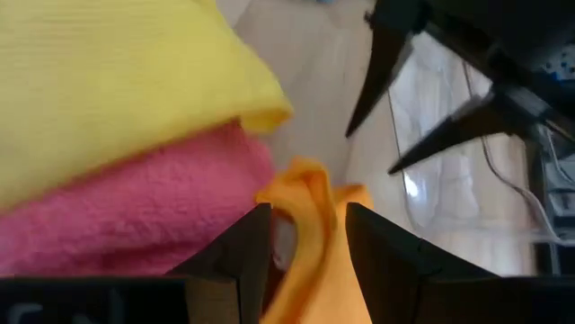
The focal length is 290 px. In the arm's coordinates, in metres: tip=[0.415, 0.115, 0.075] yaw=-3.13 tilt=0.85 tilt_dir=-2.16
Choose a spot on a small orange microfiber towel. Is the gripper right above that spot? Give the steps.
Small orange microfiber towel: pixel (318, 202)
Spot straight below the gripper: (298, 217)
Gap right in the picture: about 0.010 m
Gap up in the picture: about 0.007 m
Picture right, in the arm's axes = (cos(yaw), sin(yaw)) = (cos(-3.13), sin(-3.13)) = (-1.000, -0.012)
Picture up, in the arm's axes = (-sin(yaw), cos(yaw)) = (0.012, -1.000)
Move = gap right * picture right + gap up * picture up = 0.010 * (-1.000, -0.012) + 0.007 * (0.012, -1.000) = (-0.010, -0.007) m
Goal = tip + move = (0.415, 0.115) + (-0.010, -0.007) = (0.405, 0.108) m
Distance to move = sqrt((-0.010)^2 + (-0.007)^2) = 0.012 m
Lined up (within 0.02 m)? 0.012 < 0.02, so yes
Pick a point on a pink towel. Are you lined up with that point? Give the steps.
Pink towel: pixel (124, 223)
Spot straight below the gripper: (298, 217)
Gap right in the picture: about -0.061 m
Gap up in the picture: about -0.007 m
Picture right, in the arm's axes = (cos(yaw), sin(yaw)) = (cos(-3.13), sin(-3.13)) = (-1.000, -0.012)
Picture up, in the arm's axes = (-sin(yaw), cos(yaw)) = (0.012, -1.000)
Move = gap right * picture right + gap up * picture up = -0.061 * (-1.000, -0.012) + (-0.007) * (0.012, -1.000) = (0.061, 0.008) m
Goal = tip + move = (0.415, 0.115) + (0.061, 0.008) = (0.476, 0.123) m
Distance to move = sqrt(0.061^2 + 0.008^2) = 0.062 m
Lined up (within 0.02 m)? 0.062 >= 0.02, so no
